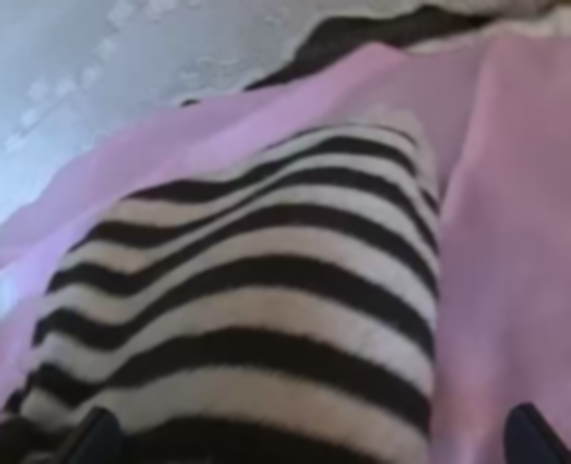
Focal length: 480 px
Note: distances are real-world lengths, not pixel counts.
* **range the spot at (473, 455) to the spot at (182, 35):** 0.589 m
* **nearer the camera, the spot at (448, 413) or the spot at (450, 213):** the spot at (448, 413)
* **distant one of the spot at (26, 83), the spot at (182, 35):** the spot at (26, 83)
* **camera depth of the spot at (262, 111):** 0.388 m
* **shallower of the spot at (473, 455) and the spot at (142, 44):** the spot at (473, 455)
